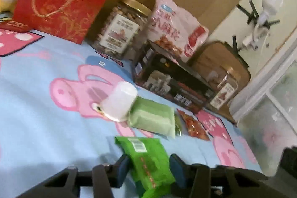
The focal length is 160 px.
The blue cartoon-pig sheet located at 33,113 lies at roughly 4.9 in from the camera.
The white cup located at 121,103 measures 1.3 in across.
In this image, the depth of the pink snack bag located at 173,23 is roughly 15.0 in.
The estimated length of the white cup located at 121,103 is 2.1 in.
